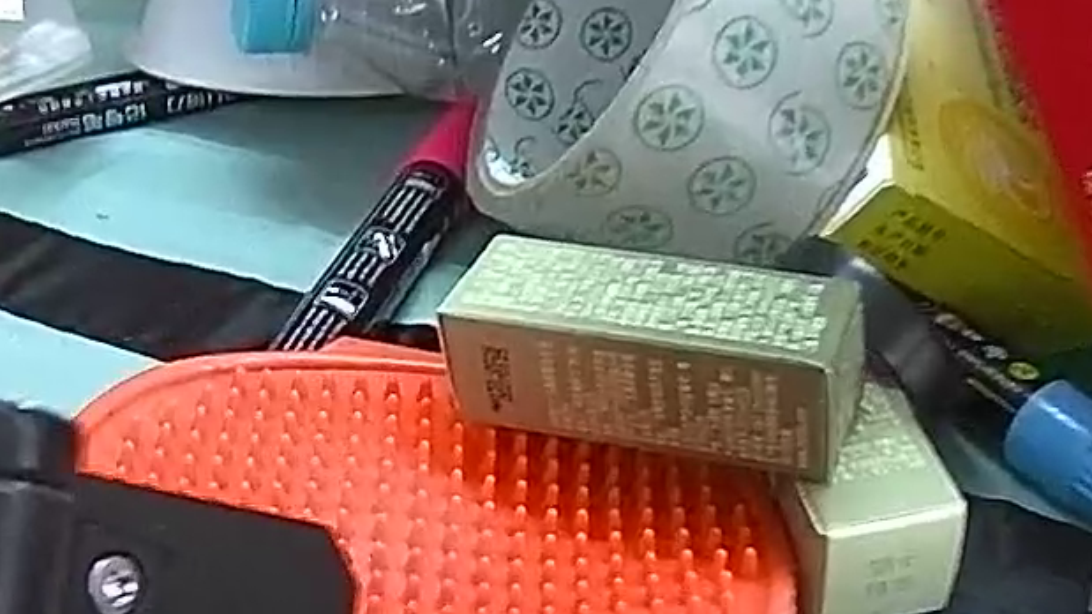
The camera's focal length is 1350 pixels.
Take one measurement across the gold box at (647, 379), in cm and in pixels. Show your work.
Physical span ≈ 2.9 cm
Opposite edges: (635, 446), (670, 257)
Apparent span = √((670 - 635)² + (446 - 257)²) = 192 px
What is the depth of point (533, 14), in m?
0.27
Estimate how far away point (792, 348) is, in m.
0.18
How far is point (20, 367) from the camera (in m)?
0.25
